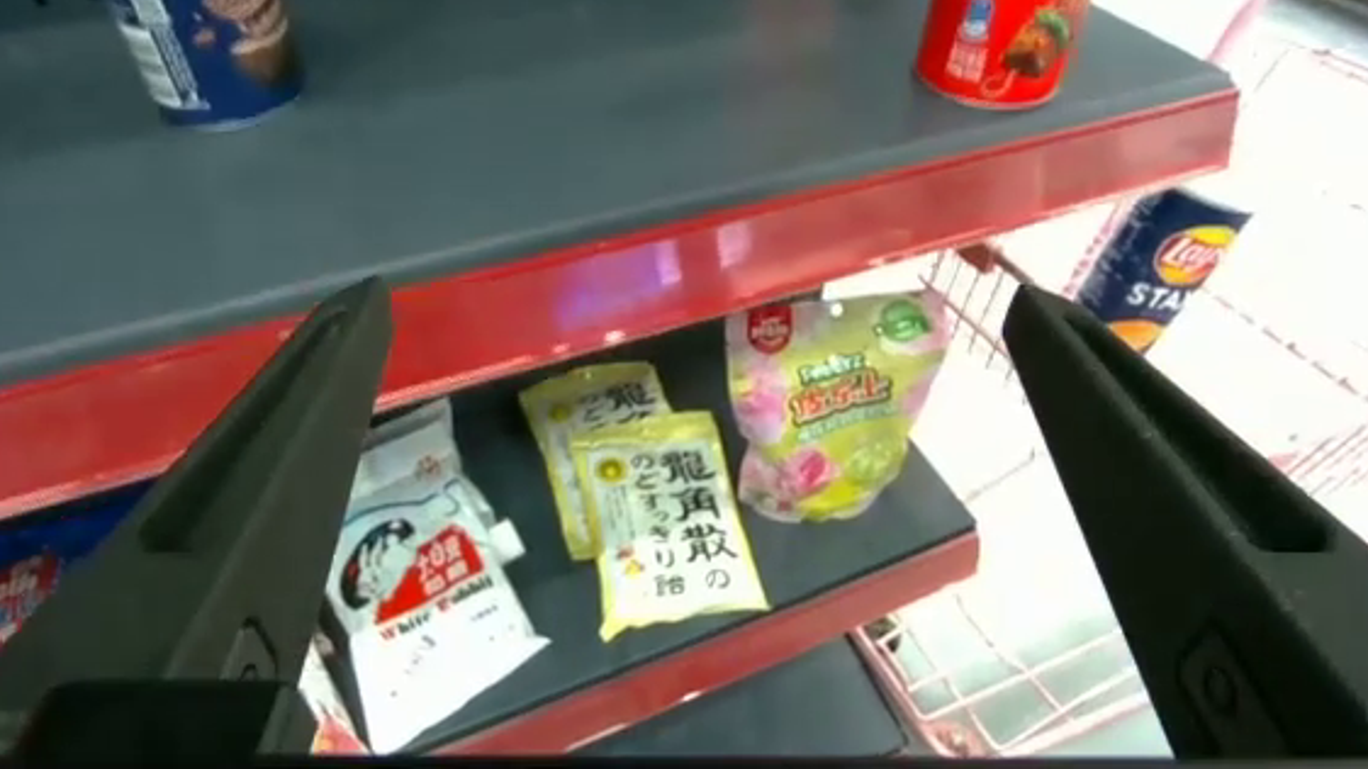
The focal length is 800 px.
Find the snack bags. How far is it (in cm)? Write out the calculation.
Pixel: (658, 490)
Edge pixels: (597, 534), (733, 508)
Size in pixels = √((733 - 597)² + (534 - 508)²) = 138 px
Physical size ≈ 11.6 cm
Distance = focal length · physical size / size in pixels = 800 · 11.6 / 138 = 67.2 cm
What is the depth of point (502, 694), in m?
0.59
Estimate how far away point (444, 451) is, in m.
0.67
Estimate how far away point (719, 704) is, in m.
0.96
